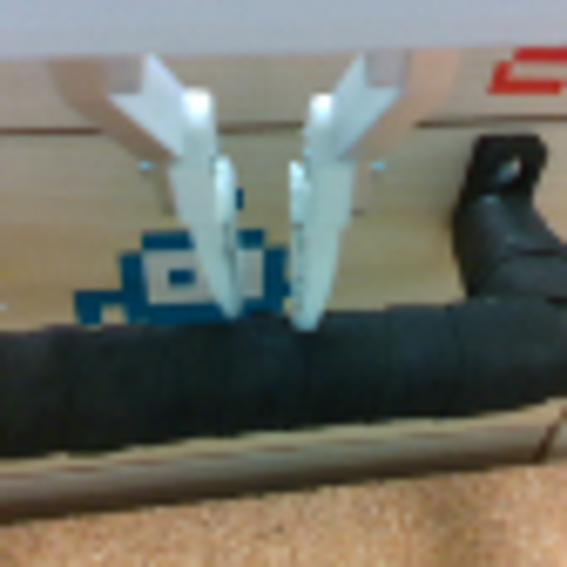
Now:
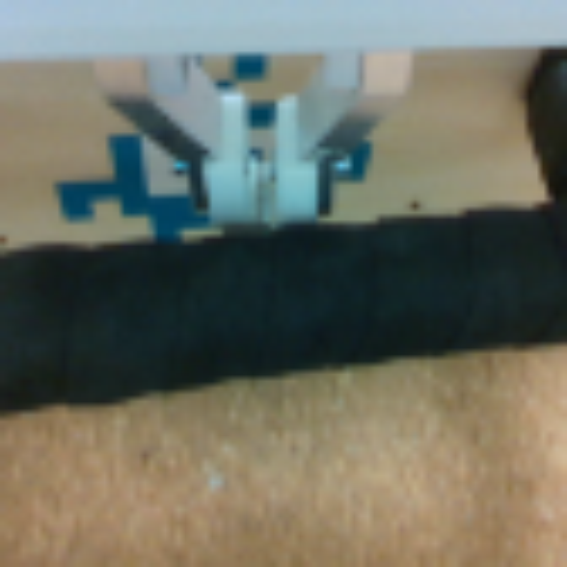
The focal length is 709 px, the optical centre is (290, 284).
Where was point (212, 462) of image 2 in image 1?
out of view
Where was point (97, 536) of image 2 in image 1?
out of view
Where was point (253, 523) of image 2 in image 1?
out of view
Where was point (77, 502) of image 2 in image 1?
out of view
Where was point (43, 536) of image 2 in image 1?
out of view
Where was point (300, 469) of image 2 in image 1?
out of view
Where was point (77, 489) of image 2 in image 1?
out of view
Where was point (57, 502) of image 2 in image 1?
out of view
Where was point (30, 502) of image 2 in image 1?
out of view
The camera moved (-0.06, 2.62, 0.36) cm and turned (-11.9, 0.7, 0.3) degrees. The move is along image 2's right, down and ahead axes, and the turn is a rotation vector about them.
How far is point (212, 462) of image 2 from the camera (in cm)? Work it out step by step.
Same point in image 1: out of view, so can't triangulate
Estimated depth ≈ 27.5 cm
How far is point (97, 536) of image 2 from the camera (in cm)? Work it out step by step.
Same point in image 1: out of view, so can't triangulate
Estimated depth ≈ 26.1 cm
